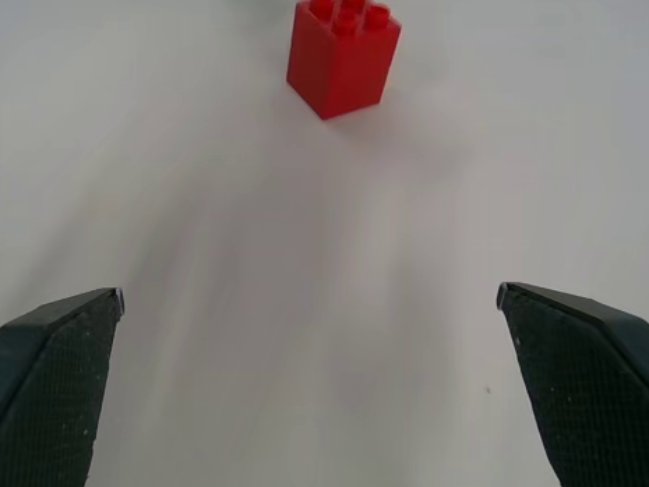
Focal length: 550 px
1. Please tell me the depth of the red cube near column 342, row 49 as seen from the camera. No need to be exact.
about 21 cm
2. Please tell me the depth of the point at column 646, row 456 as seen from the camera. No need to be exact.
about 7 cm
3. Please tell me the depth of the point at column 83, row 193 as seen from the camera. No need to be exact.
about 19 cm
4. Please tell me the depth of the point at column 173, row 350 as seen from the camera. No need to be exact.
about 16 cm
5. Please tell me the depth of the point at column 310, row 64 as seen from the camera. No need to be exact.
about 23 cm
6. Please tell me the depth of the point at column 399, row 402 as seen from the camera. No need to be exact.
about 16 cm
